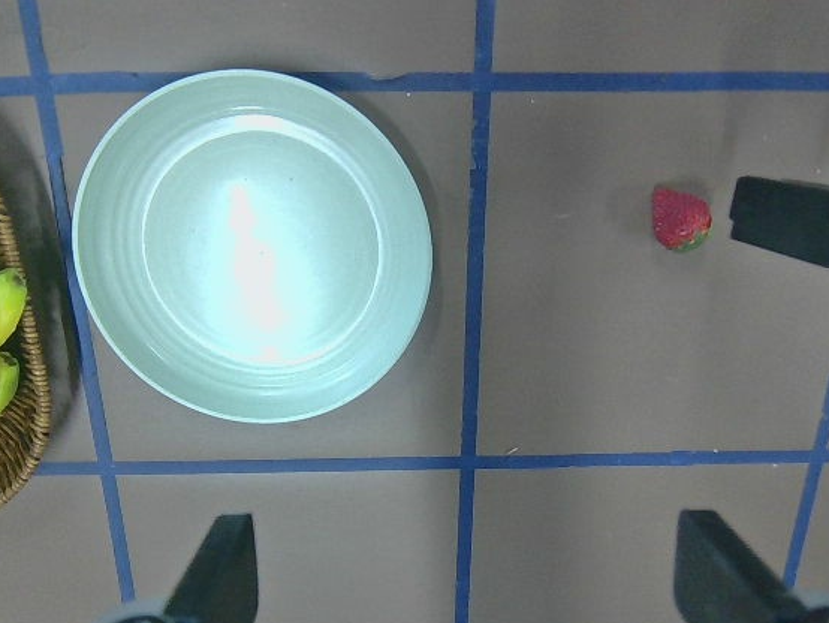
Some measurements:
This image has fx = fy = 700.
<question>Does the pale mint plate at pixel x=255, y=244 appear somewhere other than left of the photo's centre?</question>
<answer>No</answer>
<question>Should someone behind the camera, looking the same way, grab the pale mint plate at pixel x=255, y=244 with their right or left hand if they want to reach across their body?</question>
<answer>Right</answer>
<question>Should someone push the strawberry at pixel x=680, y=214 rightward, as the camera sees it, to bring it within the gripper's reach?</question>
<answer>No</answer>
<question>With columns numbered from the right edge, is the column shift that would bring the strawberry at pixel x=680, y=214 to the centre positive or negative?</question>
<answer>Positive</answer>
